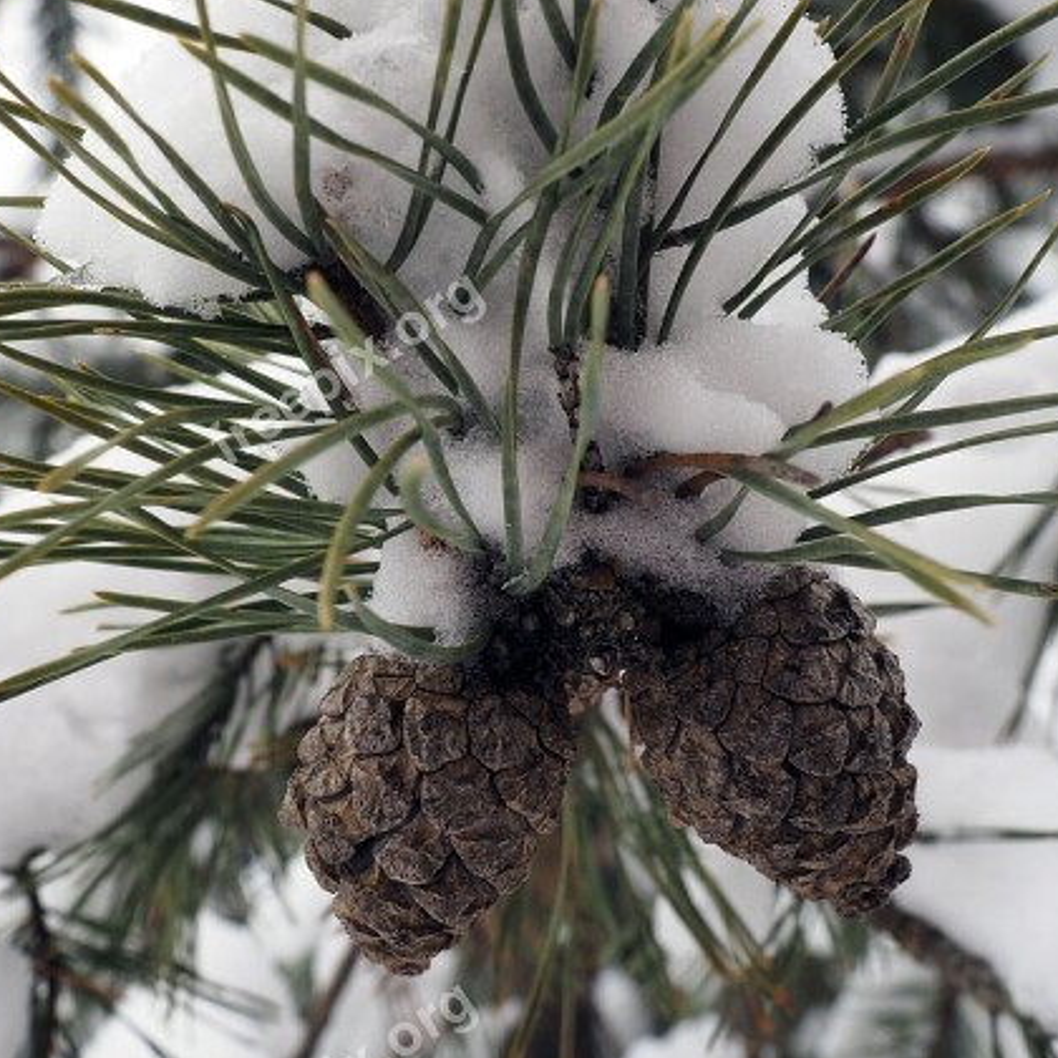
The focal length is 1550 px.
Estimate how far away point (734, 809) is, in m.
0.198
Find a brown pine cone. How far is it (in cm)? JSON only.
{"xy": [787, 741], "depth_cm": 19.3}
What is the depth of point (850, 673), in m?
0.195
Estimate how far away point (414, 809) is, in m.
0.193
